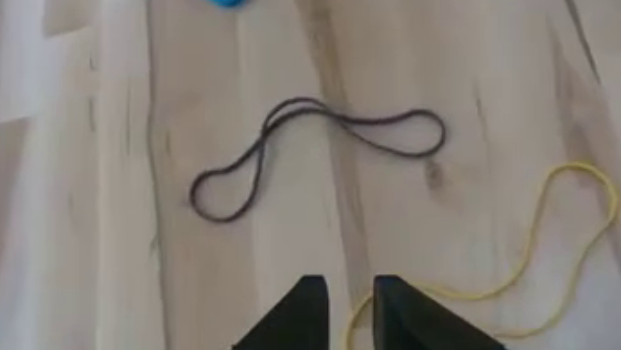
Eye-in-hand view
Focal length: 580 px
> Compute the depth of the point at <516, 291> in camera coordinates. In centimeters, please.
25.3
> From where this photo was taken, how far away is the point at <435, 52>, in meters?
0.302
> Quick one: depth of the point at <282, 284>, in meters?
0.278
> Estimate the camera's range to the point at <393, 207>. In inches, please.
11.0
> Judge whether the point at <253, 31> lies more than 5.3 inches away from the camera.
yes
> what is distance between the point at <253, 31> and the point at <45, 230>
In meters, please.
0.162
